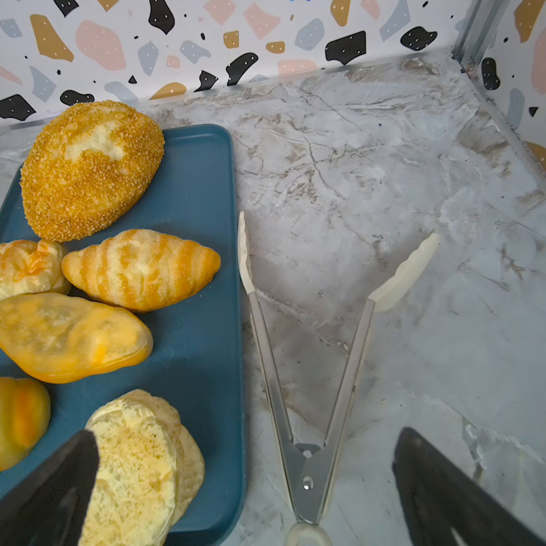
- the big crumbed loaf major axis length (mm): 143
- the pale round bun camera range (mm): 172
